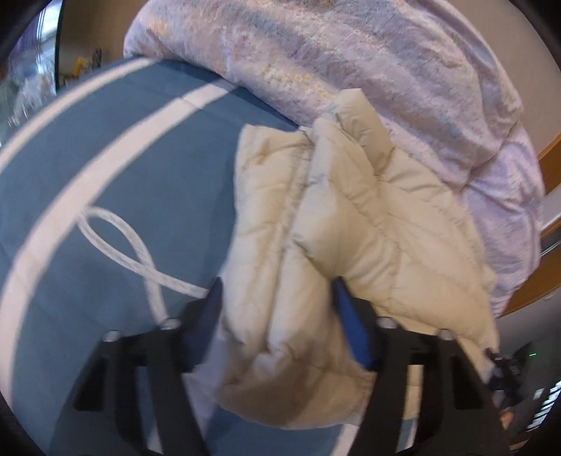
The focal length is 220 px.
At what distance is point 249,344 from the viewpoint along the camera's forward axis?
0.270 feet

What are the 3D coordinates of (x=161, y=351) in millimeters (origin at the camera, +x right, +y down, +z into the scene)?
(-36, 37, 52)

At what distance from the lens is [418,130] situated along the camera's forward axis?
0.249 metres

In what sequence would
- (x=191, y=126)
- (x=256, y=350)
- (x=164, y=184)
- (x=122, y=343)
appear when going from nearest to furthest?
(x=122, y=343), (x=256, y=350), (x=164, y=184), (x=191, y=126)

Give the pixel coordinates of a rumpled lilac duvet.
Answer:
(351, 63)

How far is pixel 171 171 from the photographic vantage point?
0.133 meters

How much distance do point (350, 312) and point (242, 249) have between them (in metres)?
0.055

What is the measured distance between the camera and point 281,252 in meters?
0.101

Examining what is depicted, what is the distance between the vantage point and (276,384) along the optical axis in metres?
0.075

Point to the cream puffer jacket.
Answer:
(351, 225)

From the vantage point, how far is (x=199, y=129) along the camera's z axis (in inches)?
6.29

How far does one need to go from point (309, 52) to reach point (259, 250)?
0.859ft

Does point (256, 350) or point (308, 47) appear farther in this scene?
point (308, 47)

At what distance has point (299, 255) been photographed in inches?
3.87

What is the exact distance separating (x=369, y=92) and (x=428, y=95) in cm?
10.1

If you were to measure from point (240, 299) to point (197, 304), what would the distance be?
18mm

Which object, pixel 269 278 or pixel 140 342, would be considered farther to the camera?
pixel 269 278

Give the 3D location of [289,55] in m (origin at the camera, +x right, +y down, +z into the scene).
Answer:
(0.012, -0.219, 0.208)

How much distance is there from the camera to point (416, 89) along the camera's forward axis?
0.216 m
